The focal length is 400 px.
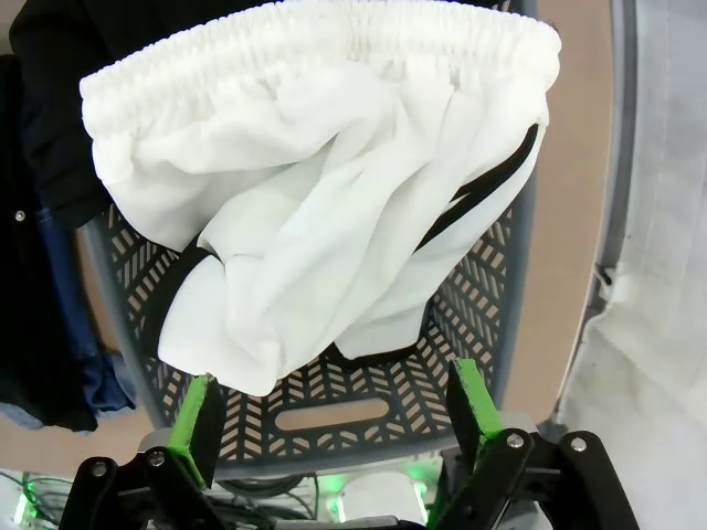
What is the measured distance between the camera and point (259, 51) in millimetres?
137

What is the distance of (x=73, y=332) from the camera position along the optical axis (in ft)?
0.890

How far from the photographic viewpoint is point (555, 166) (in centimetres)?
32.2

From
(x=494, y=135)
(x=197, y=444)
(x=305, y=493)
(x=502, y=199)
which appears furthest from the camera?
(x=305, y=493)

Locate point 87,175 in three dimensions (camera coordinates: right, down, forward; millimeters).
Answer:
(-116, -44, 145)

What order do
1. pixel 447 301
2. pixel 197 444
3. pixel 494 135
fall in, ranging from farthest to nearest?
pixel 447 301
pixel 494 135
pixel 197 444

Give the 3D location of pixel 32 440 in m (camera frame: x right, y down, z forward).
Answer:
(-0.397, 0.205, 0.350)

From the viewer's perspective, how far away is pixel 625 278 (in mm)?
1333

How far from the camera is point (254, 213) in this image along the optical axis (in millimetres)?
184

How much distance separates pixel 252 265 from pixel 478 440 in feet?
0.401

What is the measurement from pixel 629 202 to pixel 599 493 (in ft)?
5.285

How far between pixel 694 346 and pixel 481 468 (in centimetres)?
147.9

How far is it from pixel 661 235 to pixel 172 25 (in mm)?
1560

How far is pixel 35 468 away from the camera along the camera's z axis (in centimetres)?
37.1

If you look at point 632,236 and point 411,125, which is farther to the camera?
point 632,236

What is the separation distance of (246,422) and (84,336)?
0.519 ft

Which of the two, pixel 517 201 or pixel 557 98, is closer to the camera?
pixel 517 201

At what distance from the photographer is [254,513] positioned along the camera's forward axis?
63.1 centimetres

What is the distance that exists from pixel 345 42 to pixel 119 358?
0.320m

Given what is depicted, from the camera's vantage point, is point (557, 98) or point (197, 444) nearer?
point (197, 444)

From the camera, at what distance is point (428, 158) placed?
0.153 metres

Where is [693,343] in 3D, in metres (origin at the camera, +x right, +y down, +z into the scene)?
(1.168, 0.239, 1.010)

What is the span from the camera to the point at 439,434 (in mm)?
260
